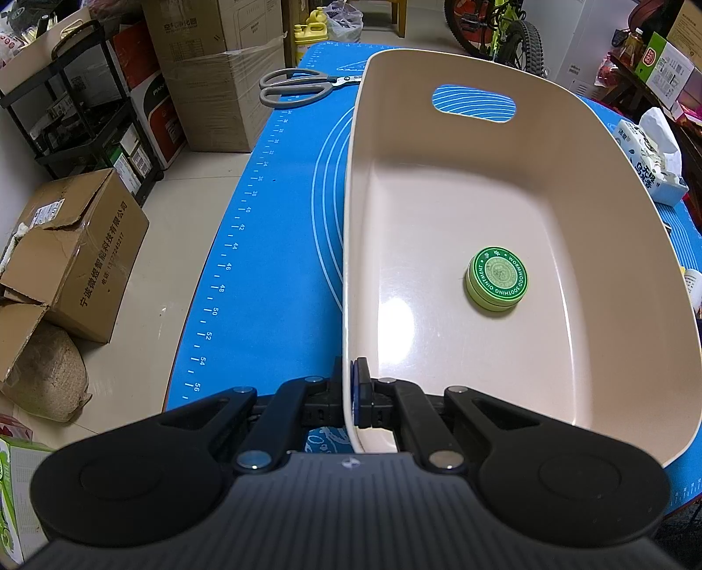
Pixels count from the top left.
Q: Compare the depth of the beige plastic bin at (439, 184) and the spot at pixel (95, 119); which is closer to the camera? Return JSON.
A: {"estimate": "beige plastic bin at (439, 184)"}
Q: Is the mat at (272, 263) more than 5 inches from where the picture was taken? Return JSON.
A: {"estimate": true}
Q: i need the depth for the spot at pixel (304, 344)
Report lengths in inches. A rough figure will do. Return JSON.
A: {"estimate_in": 9}
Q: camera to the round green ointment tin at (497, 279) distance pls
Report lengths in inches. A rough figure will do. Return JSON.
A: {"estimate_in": 9}
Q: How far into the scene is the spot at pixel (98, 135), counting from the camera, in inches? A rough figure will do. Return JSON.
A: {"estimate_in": 23}
